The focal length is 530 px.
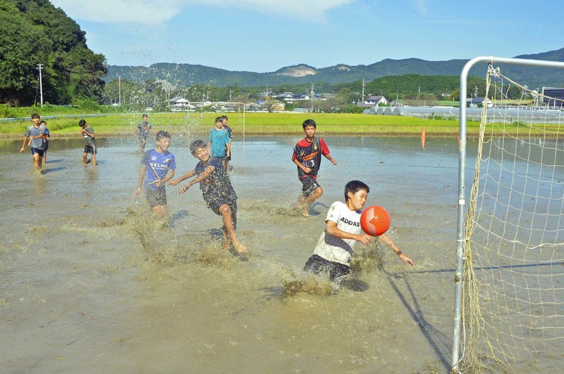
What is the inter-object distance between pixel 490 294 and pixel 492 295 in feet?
0.07

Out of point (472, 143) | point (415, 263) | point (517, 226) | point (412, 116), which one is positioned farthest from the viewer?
point (412, 116)

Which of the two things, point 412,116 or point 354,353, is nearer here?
point 354,353

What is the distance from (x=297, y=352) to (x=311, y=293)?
120 cm

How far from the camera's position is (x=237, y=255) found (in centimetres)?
773

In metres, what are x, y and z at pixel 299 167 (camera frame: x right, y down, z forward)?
(0.34, -0.39, 10.36)

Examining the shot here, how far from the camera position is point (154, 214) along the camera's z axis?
9.10 m

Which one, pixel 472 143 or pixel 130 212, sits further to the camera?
pixel 472 143

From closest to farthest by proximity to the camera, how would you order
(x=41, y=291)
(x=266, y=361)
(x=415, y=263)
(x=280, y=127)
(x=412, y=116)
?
1. (x=266, y=361)
2. (x=41, y=291)
3. (x=415, y=263)
4. (x=280, y=127)
5. (x=412, y=116)

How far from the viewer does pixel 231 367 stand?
4.58 metres

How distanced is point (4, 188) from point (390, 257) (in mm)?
10694

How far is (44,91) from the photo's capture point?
7381 cm

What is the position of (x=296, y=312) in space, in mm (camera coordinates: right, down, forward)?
(159, 1360, 5703)

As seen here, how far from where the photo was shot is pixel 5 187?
13914 mm

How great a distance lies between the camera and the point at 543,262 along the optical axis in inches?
297

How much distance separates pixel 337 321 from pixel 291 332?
20.6 inches

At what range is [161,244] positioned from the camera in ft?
26.9

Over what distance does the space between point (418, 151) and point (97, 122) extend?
94.8ft

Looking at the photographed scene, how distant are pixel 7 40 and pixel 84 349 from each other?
70.5 metres

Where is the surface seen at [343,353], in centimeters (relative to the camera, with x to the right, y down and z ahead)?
(56, 152, 482)

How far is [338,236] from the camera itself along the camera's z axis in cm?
545

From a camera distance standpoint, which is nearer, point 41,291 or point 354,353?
point 354,353

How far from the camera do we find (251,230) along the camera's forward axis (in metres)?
9.46
